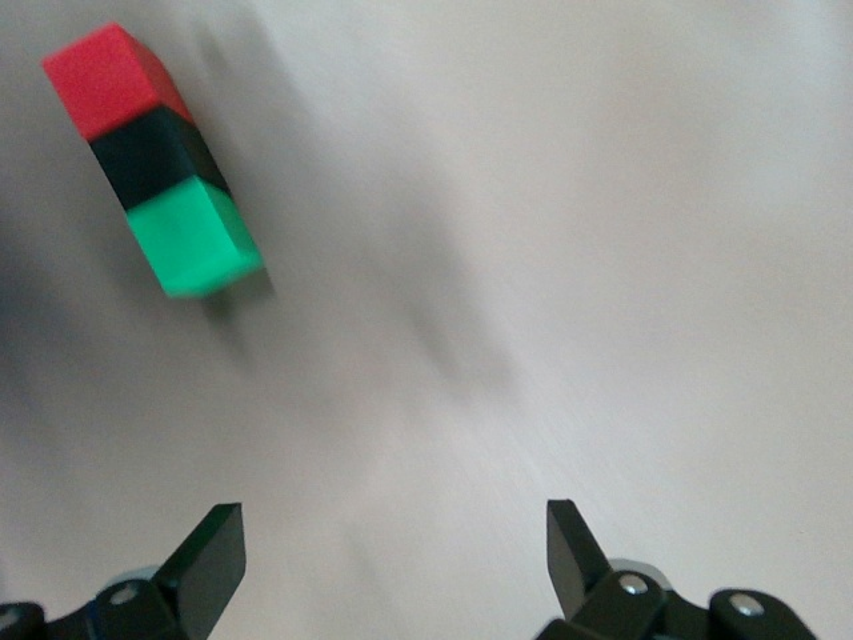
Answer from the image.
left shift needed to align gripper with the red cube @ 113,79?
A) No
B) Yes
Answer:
B) Yes
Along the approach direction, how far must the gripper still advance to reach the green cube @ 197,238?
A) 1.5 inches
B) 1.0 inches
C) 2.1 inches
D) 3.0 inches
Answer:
C) 2.1 inches
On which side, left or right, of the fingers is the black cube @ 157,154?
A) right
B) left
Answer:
B) left
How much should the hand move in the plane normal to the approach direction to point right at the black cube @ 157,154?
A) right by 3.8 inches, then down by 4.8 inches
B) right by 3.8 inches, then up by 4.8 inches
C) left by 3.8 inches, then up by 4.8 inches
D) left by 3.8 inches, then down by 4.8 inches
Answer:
C) left by 3.8 inches, then up by 4.8 inches
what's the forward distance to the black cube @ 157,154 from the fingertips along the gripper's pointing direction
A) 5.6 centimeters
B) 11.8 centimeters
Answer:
A) 5.6 centimeters
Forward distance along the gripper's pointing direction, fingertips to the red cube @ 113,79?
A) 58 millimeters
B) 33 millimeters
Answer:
A) 58 millimeters
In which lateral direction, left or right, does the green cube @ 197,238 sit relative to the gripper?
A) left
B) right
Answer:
A) left
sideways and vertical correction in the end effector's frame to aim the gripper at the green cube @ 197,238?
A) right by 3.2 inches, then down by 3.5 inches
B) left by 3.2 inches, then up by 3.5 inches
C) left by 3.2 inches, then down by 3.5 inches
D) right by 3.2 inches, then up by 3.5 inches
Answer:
B) left by 3.2 inches, then up by 3.5 inches
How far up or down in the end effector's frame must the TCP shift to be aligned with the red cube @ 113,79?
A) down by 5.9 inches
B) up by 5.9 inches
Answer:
B) up by 5.9 inches
